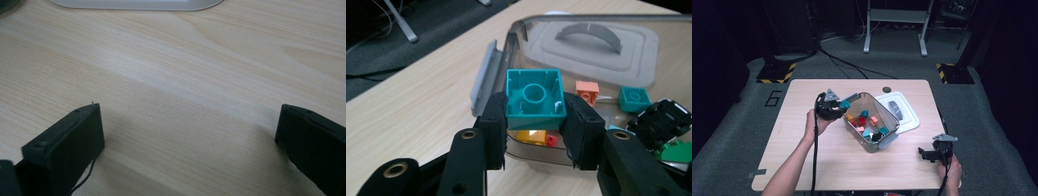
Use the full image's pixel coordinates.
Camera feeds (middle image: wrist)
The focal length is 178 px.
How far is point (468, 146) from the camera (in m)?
0.064
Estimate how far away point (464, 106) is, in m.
0.301
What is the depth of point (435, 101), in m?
0.313
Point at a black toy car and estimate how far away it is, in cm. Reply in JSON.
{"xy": [660, 122], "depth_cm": 21.2}
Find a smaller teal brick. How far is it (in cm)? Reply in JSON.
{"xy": [633, 98], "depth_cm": 25.1}
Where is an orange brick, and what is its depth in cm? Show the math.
Location: (587, 90)
Edge pixels: (576, 93), (597, 94)
Size in the image = √((597 − 576)² + (94 − 93)²) = 21 px
Actual size ≈ 3.0 cm
Depth = focal length × actual size / size in the image = 178 × 3.0 / 21 = 25.4 cm
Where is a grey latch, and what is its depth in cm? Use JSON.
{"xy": [482, 77], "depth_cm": 16.8}
